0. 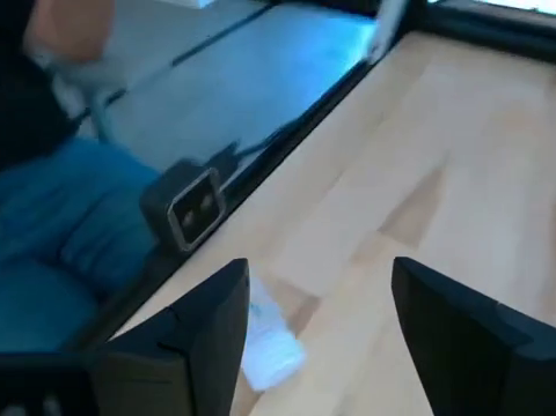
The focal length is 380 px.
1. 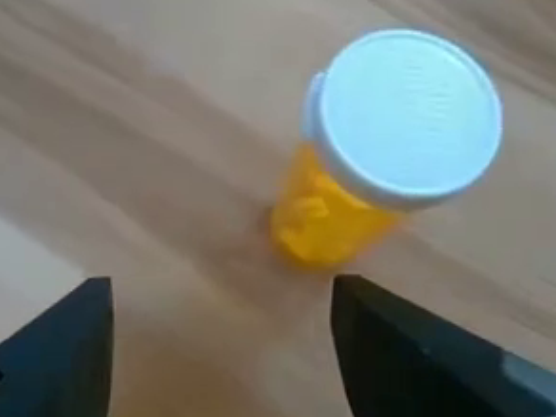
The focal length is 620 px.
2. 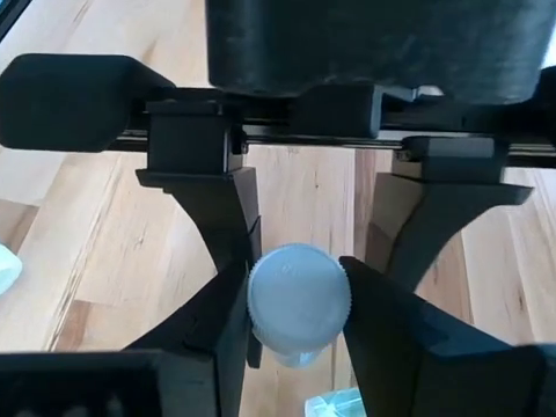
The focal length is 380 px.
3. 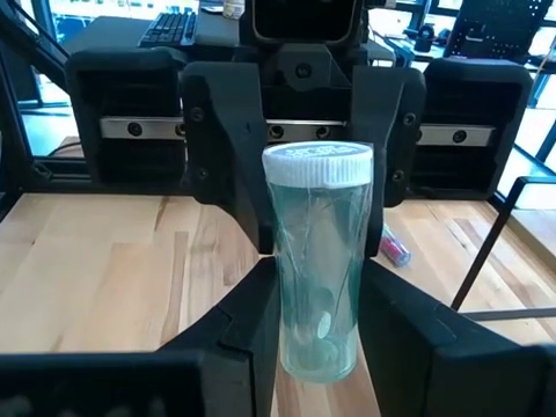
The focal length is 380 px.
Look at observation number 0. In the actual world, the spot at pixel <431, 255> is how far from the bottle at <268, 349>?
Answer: Roughly 0.138 meters.
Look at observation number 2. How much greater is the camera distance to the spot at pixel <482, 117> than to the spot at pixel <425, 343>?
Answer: About 0.051 meters further away.
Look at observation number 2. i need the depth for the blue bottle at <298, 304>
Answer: About 0.088 meters.
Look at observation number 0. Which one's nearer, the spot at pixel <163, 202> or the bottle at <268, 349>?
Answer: It's the bottle at <268, 349>.
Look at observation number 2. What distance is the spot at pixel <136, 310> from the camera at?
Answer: 0.226 meters or so.
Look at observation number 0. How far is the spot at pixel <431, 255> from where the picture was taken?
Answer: Close to 0.261 meters.
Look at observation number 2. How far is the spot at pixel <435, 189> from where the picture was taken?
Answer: The spot at pixel <435, 189> sits about 0.114 meters away.
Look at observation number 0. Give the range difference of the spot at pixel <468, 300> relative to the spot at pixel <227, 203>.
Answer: That's about -0.222 meters.
